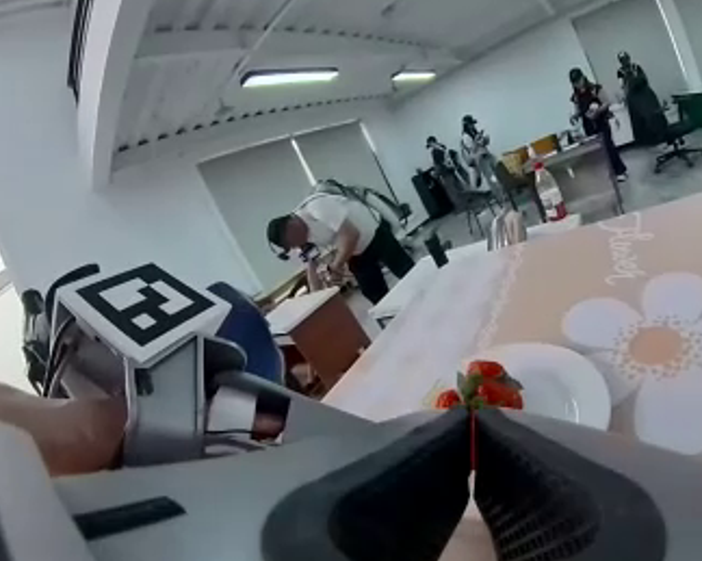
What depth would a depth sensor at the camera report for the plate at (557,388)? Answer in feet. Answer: 0.6 feet
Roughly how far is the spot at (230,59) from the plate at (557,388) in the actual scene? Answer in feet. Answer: 11.9 feet
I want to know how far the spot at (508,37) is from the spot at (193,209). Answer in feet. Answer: 16.2 feet
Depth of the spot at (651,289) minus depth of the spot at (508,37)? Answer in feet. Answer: -11.5 feet
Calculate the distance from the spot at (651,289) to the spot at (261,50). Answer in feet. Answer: 11.1 feet
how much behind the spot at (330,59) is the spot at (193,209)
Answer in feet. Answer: 2.1 feet
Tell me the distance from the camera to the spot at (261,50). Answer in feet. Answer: 8.7 feet
